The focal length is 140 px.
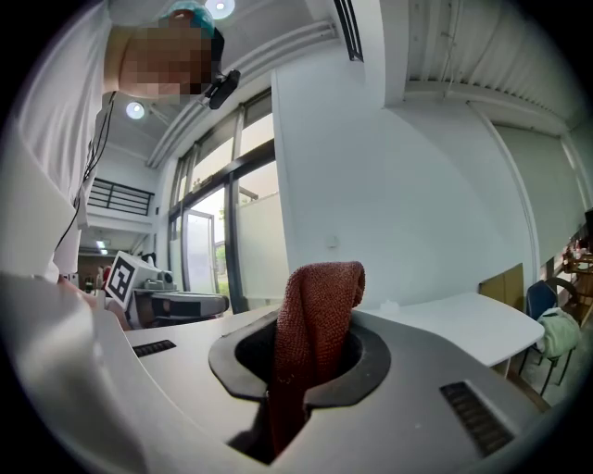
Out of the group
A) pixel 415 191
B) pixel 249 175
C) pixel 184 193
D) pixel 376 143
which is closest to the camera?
pixel 415 191

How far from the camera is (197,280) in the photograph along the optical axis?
7.756 ft

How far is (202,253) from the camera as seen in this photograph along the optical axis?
256.6cm

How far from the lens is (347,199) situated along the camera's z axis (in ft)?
3.209

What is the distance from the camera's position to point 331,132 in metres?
1.071

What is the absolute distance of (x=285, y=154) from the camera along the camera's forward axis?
4.013ft

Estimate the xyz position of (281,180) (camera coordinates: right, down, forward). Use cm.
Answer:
(-17.6, -50.5, 119.5)

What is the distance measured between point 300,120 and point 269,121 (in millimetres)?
1085

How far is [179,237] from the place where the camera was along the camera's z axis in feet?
8.131

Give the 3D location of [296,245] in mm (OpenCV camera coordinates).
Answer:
(-37, 72, 1079)

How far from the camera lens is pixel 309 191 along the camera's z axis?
3.590 ft

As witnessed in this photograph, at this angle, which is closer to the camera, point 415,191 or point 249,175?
point 415,191

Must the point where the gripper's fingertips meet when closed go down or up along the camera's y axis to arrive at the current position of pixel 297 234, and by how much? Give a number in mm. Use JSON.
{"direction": "up", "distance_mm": 67}

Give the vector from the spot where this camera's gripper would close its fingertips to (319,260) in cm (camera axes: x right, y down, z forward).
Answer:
(14.1, 12.4, 90.8)

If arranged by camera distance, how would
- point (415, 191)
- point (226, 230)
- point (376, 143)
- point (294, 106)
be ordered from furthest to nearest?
point (226, 230), point (294, 106), point (376, 143), point (415, 191)

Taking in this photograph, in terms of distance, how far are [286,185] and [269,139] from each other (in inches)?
48.50

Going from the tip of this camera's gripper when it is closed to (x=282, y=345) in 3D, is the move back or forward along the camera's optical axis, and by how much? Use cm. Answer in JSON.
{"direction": "back", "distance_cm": 3.9}

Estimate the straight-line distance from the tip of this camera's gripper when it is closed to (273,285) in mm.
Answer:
1482

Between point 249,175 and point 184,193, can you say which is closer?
point 249,175

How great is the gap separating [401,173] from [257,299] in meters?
1.895

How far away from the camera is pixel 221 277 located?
2458 millimetres

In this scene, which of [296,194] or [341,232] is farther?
[296,194]

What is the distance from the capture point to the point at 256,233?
165.6 centimetres

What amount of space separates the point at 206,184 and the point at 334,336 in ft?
9.162

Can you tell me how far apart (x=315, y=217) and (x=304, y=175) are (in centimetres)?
38.3

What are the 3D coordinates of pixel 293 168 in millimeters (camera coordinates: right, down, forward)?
(-68, -611, 1175)

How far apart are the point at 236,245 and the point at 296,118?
1.667 m
